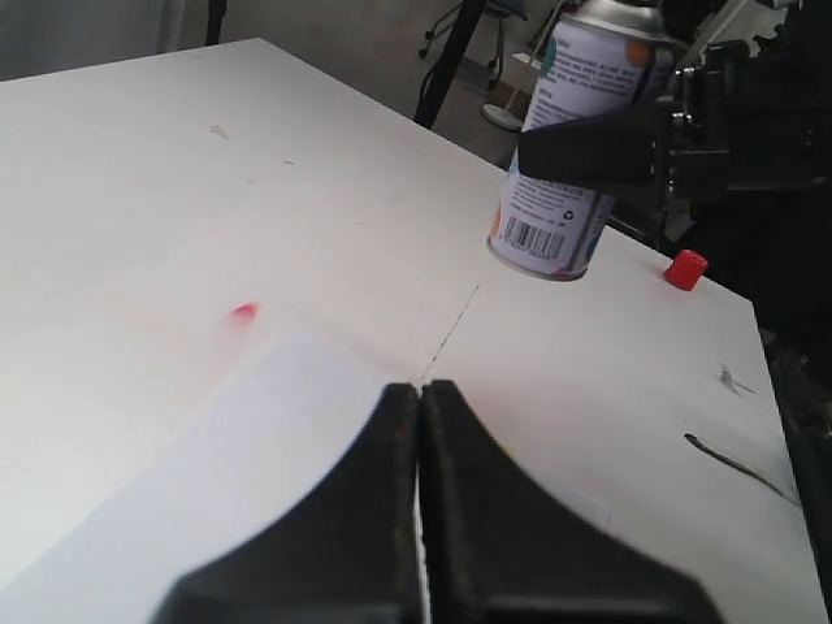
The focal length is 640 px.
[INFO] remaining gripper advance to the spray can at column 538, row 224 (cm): 17.3
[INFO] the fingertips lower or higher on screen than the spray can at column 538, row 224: lower
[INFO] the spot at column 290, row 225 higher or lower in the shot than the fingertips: higher
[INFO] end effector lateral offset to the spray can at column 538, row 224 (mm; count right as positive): 54
